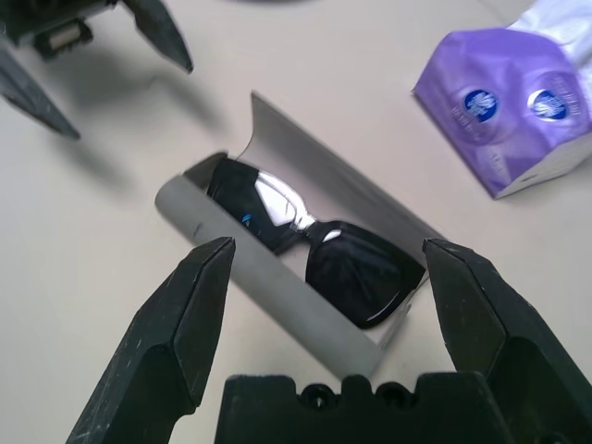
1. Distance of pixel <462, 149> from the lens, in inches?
11.4 in
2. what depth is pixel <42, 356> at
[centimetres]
17.8 cm
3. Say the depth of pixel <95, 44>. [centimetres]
28.7 cm
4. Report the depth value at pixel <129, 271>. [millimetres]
206 mm
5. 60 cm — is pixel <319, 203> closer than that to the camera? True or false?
true
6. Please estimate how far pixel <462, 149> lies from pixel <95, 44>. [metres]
0.303 m
